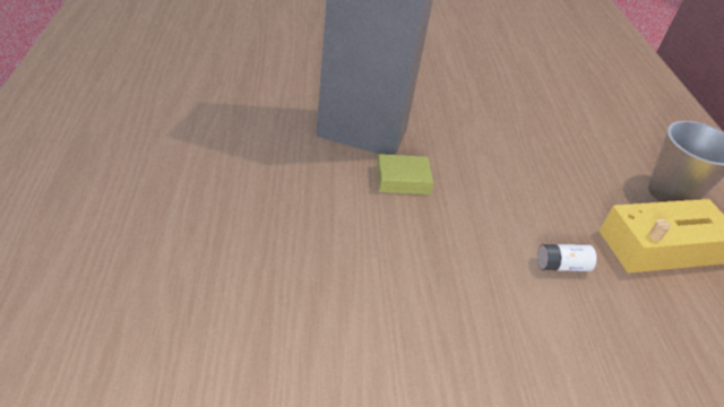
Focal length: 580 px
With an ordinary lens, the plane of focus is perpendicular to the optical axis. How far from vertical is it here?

about 43 degrees

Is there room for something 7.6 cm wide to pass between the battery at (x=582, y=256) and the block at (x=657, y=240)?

no

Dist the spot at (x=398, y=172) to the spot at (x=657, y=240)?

about 27.1 cm

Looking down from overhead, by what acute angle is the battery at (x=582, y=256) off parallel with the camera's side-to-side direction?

about 4 degrees

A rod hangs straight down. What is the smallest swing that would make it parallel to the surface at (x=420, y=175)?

about 88 degrees

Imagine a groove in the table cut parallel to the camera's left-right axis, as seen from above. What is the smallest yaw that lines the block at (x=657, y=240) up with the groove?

about 12 degrees

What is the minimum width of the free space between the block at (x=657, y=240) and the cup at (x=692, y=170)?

about 1.7 cm

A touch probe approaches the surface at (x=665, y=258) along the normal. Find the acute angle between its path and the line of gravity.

about 90 degrees

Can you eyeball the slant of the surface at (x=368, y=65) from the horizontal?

about 90 degrees

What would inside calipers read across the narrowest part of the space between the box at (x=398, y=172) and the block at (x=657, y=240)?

about 18.8 cm

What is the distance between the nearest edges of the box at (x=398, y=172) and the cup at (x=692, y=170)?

about 26.7 cm

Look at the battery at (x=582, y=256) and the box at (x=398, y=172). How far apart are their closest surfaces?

about 13.0 cm

